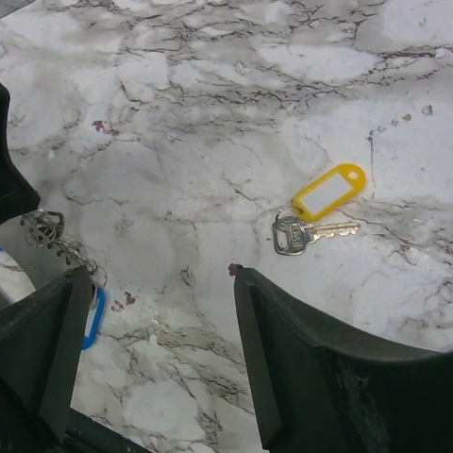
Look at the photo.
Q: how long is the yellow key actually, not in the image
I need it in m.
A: 0.05
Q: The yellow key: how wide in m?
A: 0.02
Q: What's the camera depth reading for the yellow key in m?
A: 0.23
